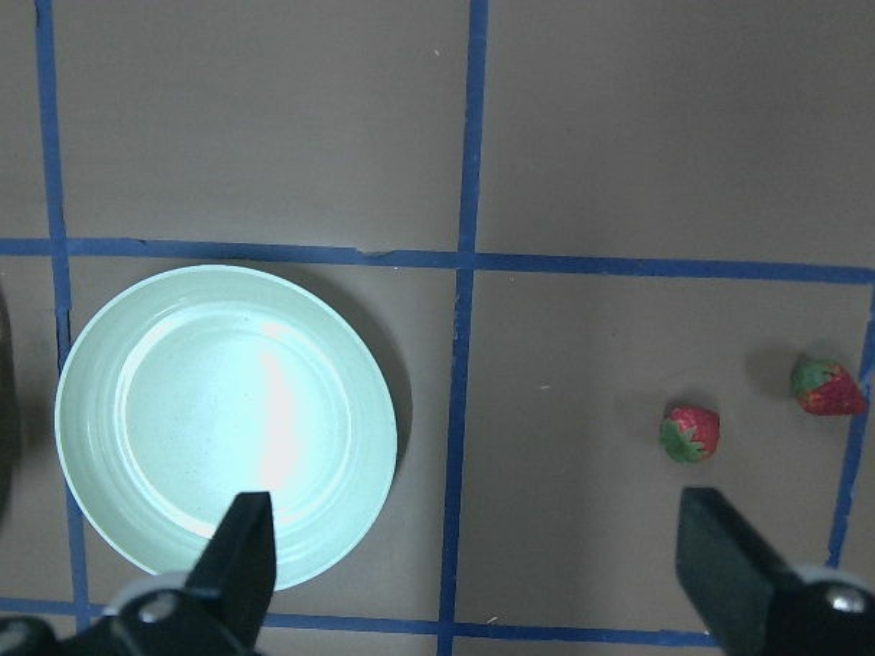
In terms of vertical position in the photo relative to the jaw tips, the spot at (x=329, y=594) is further down.
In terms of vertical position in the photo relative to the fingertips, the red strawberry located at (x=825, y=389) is further up.
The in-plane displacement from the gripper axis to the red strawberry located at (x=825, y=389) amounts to 20 cm to the right and 3 cm down.
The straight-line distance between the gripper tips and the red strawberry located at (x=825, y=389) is 30 cm.
